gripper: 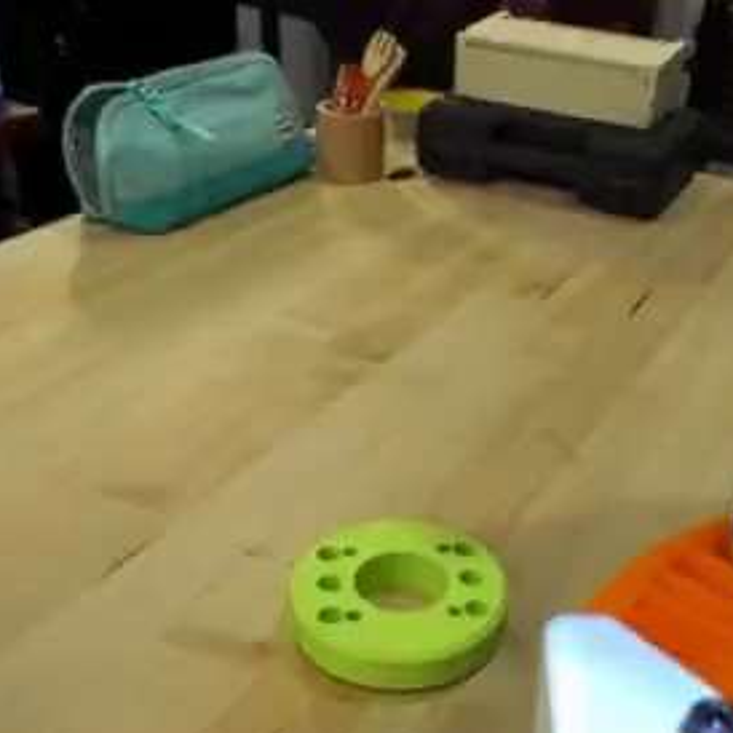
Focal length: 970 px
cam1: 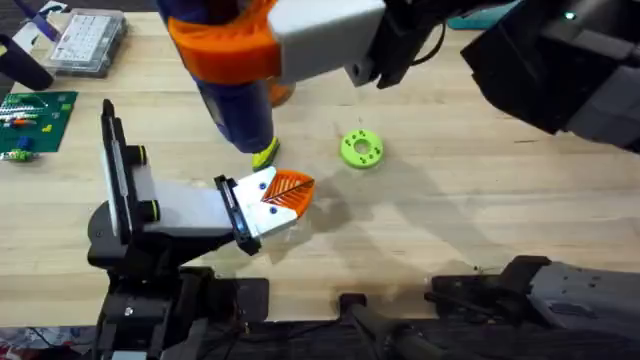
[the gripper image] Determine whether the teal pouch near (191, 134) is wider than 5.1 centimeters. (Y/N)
Y
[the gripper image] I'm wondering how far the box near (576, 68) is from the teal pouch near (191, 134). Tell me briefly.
I get 33.5 centimeters.
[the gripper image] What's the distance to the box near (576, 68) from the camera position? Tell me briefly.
That's 85.3 centimeters.
